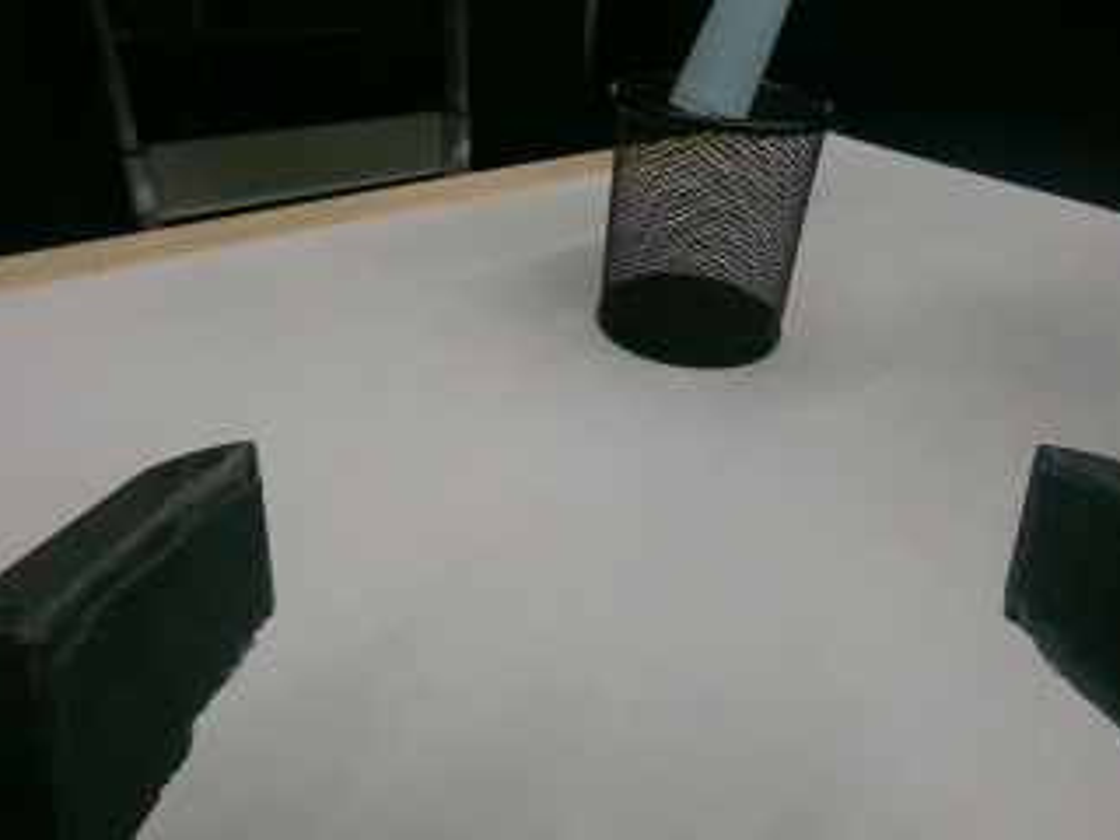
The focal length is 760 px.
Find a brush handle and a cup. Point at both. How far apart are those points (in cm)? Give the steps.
Brush handle: at (726, 54), depth ~ 27.5 cm
Cup: at (715, 218), depth ~ 28.2 cm
Offset in the image plane ~ 5.8 cm
Depth offset = 28.2 - 27.5 = 0.7 cm
Distance = sqrt(offset in the image plane**2 + depth offset**2) = sqrt(5.8**2 + 0.7**2) = 5.8 cm
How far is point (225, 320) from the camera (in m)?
0.32
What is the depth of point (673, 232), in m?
0.29
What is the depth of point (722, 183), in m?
0.27
